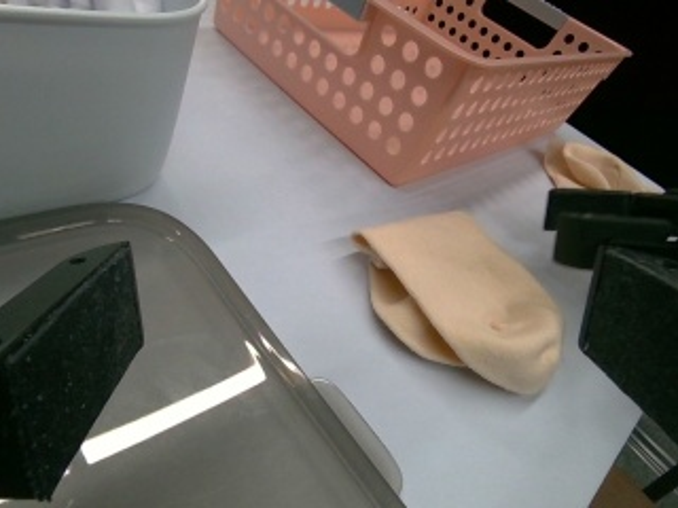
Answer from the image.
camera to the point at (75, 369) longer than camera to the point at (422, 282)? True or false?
false

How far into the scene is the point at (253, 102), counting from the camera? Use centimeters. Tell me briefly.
28.0 centimeters or so.

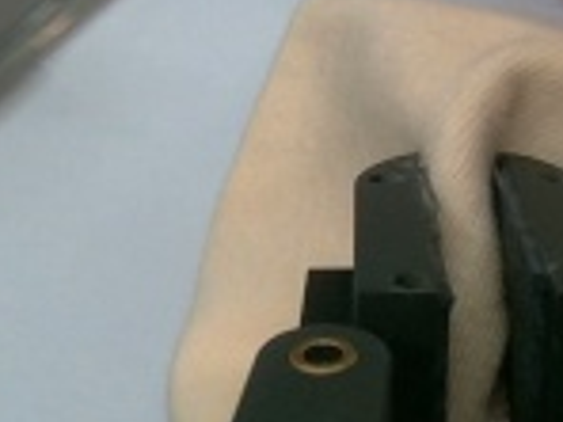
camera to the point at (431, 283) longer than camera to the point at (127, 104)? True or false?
false

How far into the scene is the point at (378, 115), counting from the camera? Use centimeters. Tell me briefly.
11.9 centimeters or so.

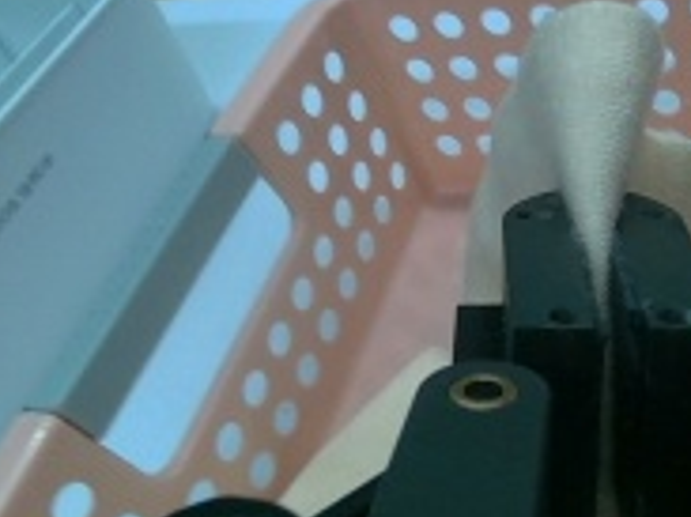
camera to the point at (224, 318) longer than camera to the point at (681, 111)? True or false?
true

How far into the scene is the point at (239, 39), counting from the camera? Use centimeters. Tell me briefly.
42.3 centimeters or so.

